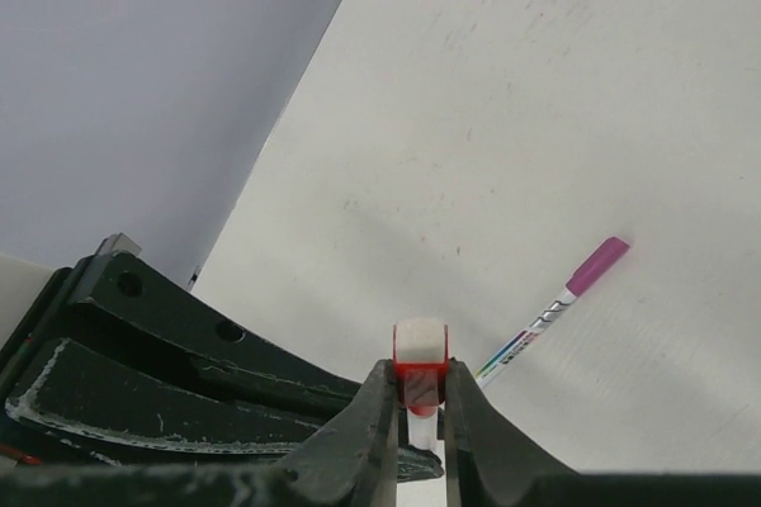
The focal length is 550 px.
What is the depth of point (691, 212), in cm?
30.3
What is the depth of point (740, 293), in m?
0.281
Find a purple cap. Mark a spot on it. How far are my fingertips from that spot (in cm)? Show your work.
Where the fingertips would meet: pixel (423, 374), depth ≈ 14.9 cm
Purple cap: pixel (611, 250), depth ≈ 31.7 cm
Forward = object depth - fingertip depth = 31.7 - 14.9 = 16.8 cm
Right of the fingertips ≈ 10.8 cm
Down from the fingertips ≈ -5.2 cm
Straight-line distance = √(forward² + right² + down²) = √(16.8² + 10.8² + (-5.2)²) = 20.6 cm
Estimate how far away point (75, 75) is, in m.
0.505
